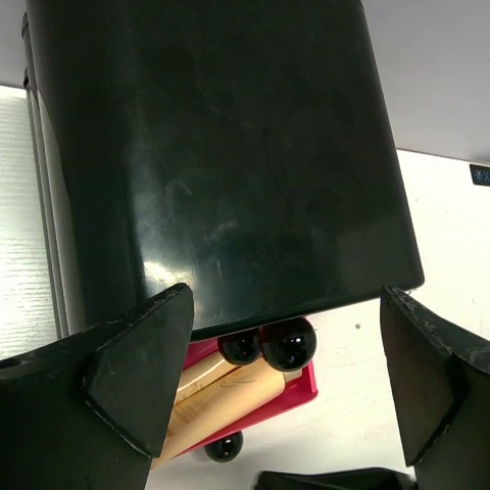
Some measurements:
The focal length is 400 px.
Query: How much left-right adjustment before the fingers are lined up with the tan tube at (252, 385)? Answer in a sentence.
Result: That's 3.1 cm left.
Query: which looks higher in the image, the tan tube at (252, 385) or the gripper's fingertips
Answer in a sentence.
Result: In the image, the gripper's fingertips appear higher than the tan tube at (252, 385).
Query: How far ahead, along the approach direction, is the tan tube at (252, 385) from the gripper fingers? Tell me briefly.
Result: About 3.5 cm.
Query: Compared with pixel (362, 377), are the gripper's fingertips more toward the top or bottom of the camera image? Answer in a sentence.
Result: The gripper's fingertips are closer to the top edge than pixel (362, 377).
